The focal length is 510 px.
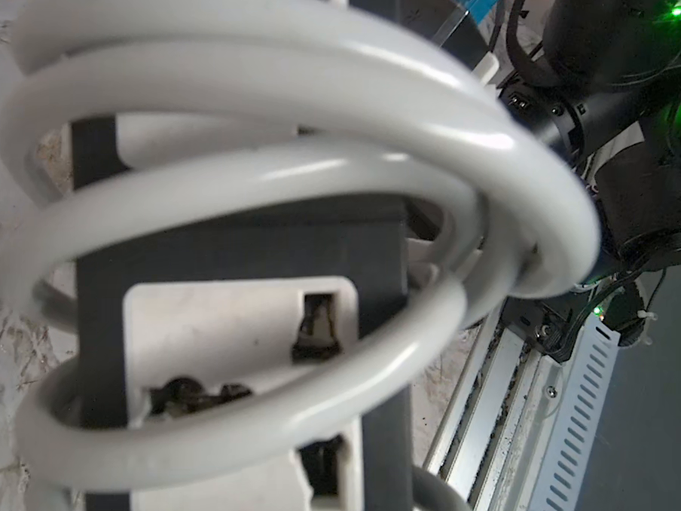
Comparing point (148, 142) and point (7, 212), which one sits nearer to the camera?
point (148, 142)

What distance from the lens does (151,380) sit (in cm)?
6.7

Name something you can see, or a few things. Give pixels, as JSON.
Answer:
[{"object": "cord", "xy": [248, 51]}]

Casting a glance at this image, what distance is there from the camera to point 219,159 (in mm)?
63

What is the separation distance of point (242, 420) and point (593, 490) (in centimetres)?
48.5

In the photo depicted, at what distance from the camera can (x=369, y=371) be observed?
6.7 cm

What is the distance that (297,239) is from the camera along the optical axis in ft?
0.230

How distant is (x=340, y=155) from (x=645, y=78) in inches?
10.07

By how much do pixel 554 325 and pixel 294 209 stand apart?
0.476 m

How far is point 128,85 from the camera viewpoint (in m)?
0.061

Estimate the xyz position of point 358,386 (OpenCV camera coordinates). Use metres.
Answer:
(0.002, 0.016, 0.067)

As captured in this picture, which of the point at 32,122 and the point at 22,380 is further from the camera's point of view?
the point at 22,380

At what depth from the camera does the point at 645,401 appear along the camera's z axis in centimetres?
52.5

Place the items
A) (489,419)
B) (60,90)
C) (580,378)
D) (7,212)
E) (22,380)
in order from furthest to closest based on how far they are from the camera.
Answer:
(580,378), (489,419), (7,212), (22,380), (60,90)

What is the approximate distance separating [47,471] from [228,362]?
0.092 feet

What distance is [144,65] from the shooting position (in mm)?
60

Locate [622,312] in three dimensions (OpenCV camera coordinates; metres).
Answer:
(0.273, 0.055, 0.556)

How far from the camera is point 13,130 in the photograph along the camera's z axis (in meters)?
0.067
